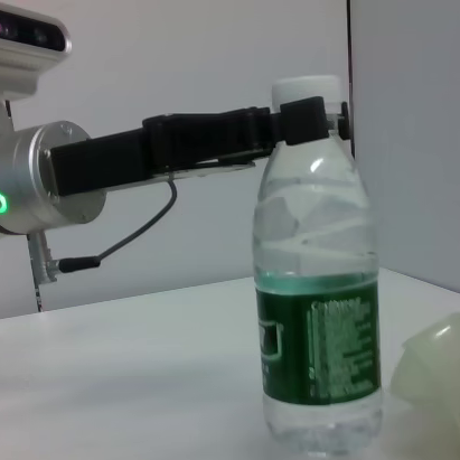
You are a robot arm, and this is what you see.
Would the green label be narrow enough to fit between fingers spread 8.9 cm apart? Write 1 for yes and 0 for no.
1
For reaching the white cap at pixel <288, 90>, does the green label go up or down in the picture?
up
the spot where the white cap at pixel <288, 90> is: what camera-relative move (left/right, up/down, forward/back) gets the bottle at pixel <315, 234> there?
1.2 cm to the left; 6.5 cm up; 0.6 cm forward
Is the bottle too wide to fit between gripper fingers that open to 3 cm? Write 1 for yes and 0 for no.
1
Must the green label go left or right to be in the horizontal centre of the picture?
left
